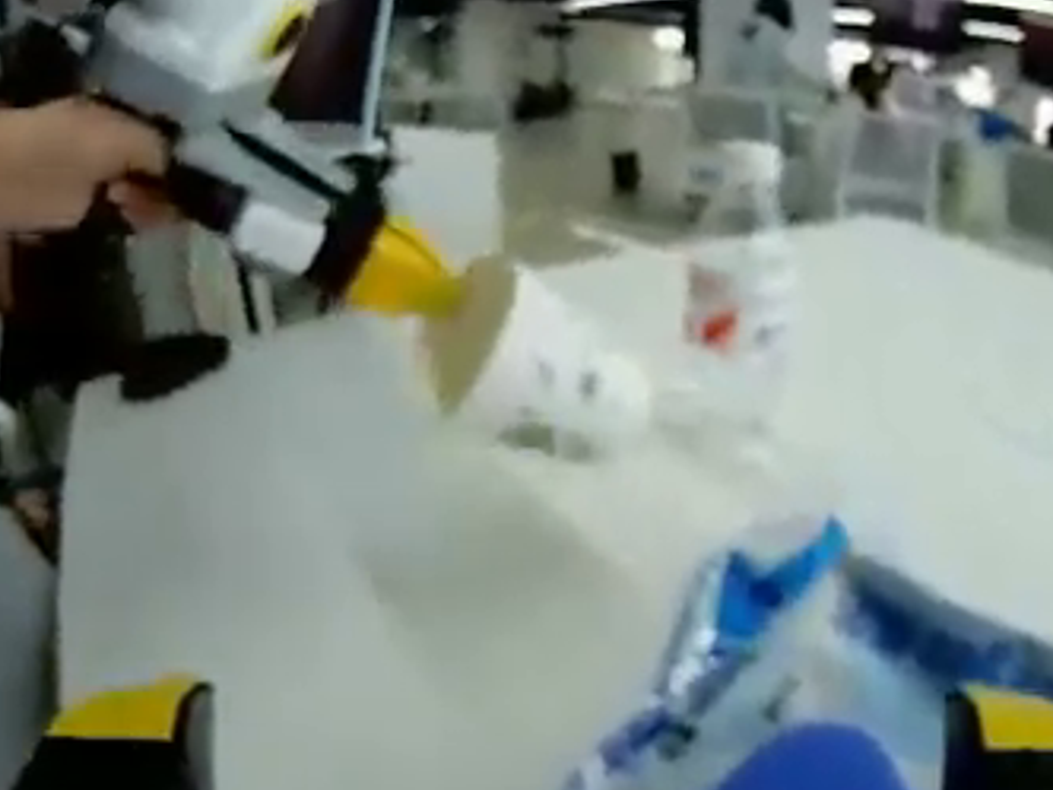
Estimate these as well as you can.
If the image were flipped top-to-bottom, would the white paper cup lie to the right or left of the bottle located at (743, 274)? left
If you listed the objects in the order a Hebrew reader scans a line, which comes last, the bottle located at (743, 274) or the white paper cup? the white paper cup
